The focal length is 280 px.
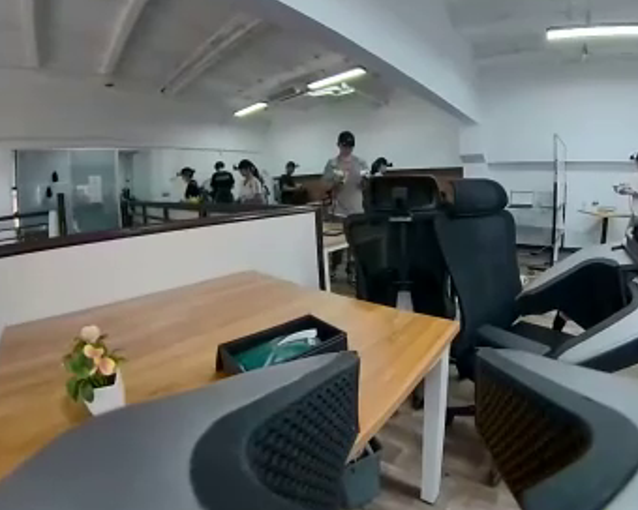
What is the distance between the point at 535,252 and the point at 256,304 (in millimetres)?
3949

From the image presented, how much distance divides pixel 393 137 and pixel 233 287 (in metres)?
4.351

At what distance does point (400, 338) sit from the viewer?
0.674 metres

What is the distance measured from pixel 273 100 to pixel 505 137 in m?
4.199

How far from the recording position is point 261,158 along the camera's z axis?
6279 millimetres

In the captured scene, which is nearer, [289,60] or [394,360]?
[394,360]

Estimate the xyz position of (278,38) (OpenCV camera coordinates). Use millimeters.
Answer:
(-812, -3167, 3655)

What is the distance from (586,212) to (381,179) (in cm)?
361.5

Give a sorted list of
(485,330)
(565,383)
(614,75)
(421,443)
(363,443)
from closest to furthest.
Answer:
(565,383)
(363,443)
(485,330)
(421,443)
(614,75)

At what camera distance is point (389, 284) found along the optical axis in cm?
132.3

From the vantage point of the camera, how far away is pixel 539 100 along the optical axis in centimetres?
282.4

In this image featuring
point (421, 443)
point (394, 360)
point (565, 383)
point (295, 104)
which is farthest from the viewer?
point (295, 104)

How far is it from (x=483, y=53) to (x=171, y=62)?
535.7cm

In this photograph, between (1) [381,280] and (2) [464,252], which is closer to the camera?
(2) [464,252]

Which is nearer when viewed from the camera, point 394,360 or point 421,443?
point 394,360

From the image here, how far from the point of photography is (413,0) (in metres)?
2.024

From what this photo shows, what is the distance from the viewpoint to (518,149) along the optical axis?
3.212 meters

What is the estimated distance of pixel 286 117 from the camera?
5.854 metres

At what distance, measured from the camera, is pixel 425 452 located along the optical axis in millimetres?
772

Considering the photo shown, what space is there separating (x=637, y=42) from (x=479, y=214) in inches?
166.26

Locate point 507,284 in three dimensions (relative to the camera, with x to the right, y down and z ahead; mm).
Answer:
(828, 159, 1086)

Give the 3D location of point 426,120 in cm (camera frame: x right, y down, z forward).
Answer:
(171.9, -226.4, 415.1)

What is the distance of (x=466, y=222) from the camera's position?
101.8cm
